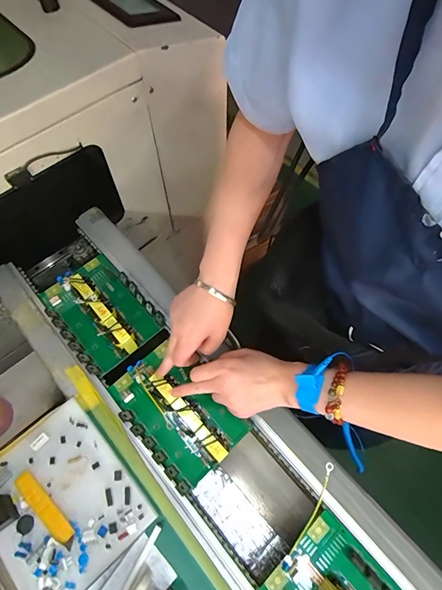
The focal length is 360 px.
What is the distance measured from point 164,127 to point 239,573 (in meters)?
0.671

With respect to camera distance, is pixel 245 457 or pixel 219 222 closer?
pixel 219 222

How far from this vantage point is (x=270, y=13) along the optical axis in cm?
27.0

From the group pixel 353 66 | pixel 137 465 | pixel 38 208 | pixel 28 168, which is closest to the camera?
pixel 353 66

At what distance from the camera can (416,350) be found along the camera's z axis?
0.429 meters

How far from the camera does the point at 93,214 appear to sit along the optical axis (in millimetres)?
636

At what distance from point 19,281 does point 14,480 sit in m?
0.295

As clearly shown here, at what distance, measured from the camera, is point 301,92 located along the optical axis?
25.7 centimetres

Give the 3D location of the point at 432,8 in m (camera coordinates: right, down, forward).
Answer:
(0.106, -0.144, 0.180)

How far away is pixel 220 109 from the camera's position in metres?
0.710

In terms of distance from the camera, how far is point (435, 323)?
32.8cm

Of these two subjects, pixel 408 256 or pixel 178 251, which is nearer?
pixel 408 256

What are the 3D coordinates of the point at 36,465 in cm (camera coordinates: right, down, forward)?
(-23.3, 21.5, 45.2)

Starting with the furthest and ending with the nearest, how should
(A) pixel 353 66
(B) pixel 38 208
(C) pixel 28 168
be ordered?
(B) pixel 38 208
(C) pixel 28 168
(A) pixel 353 66

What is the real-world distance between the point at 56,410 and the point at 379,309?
0.421 metres

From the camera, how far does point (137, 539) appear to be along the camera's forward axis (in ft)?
1.379

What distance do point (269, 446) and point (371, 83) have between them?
0.427 m

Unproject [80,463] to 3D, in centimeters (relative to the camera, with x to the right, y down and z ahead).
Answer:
(-17.7, 21.2, 45.0)

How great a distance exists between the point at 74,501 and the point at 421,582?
1.326 feet

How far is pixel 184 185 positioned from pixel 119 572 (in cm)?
67.6

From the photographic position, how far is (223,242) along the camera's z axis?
0.414 m

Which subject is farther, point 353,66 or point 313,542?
point 313,542

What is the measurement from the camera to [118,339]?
499mm
